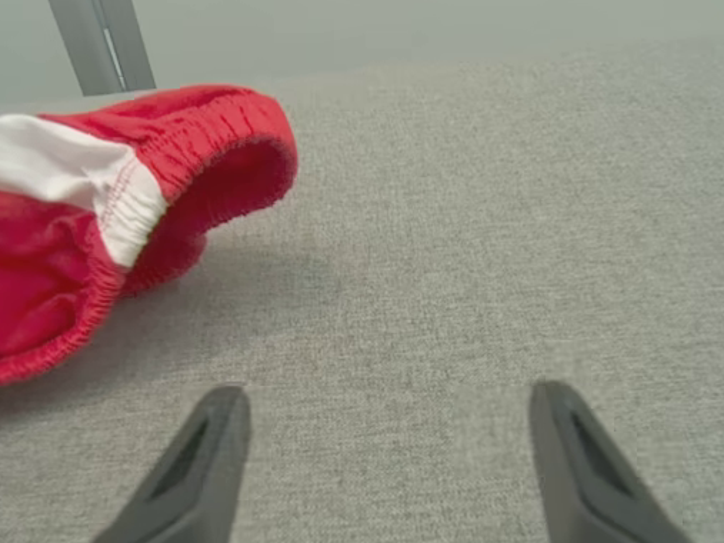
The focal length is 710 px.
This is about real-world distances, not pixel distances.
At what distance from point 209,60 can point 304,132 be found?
0.431 meters

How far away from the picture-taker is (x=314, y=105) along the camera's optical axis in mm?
351

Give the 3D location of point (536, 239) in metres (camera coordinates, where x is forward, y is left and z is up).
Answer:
(0.242, -0.059, 0.011)

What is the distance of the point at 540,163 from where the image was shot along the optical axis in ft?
0.932

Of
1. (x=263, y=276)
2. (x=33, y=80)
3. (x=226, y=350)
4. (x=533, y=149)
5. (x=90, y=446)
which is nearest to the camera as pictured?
(x=90, y=446)

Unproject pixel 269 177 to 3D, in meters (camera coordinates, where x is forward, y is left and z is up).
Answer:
(0.200, 0.026, 0.026)

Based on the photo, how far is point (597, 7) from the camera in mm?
698

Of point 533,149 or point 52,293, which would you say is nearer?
point 52,293

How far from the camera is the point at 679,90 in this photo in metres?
0.339

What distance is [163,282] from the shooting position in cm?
22.6

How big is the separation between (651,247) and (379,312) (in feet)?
0.312

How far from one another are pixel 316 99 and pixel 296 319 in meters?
0.173

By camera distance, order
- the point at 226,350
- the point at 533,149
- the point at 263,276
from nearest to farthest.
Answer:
the point at 226,350 < the point at 263,276 < the point at 533,149

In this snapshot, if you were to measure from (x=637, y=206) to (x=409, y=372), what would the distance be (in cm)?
11.6

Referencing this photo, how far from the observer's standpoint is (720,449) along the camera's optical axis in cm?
17.1

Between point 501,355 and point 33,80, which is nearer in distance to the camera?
point 501,355

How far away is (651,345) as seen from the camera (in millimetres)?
200

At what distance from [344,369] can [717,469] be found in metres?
0.098

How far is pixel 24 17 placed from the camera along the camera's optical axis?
2.203 ft

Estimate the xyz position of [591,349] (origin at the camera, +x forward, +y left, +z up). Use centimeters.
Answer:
(20.0, -6.6, -2.2)

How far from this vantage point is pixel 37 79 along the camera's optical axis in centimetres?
70.4

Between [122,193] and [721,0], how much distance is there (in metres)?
0.700

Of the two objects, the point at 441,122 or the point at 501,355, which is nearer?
the point at 501,355
